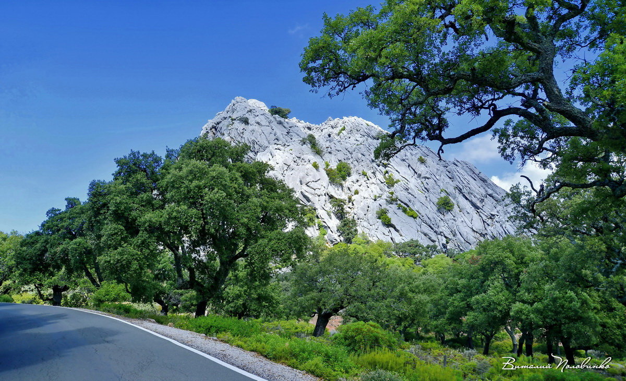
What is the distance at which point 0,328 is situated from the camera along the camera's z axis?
31.3 ft

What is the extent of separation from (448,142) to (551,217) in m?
12.9

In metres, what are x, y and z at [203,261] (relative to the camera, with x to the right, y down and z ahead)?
(-6.10, 3.93, 17.31)

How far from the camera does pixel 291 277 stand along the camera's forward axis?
73.3ft

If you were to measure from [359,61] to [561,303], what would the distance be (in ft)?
68.2

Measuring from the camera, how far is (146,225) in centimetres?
1428

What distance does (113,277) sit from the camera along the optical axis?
17.8 m

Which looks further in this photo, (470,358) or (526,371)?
(470,358)

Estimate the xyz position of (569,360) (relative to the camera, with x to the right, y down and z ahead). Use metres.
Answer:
(17.94, 11.86, 21.75)

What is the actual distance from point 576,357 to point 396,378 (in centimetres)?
3584

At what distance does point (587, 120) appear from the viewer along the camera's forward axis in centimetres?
575

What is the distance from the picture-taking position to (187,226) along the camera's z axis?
1496cm

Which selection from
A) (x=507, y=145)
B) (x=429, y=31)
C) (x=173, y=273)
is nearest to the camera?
(x=429, y=31)

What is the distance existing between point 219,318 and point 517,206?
46.8ft

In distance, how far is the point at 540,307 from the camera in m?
19.5

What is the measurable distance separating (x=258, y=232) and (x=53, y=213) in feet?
75.3

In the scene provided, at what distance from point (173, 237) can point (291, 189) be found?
23.7 feet

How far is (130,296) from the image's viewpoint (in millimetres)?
20078

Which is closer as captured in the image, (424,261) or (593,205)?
(593,205)

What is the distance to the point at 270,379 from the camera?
535 cm

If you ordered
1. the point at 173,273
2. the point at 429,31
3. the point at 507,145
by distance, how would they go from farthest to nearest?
1. the point at 173,273
2. the point at 507,145
3. the point at 429,31

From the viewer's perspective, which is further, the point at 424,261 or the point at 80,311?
the point at 424,261

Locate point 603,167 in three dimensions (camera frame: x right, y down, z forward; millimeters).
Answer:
(6037, -482, 6465)
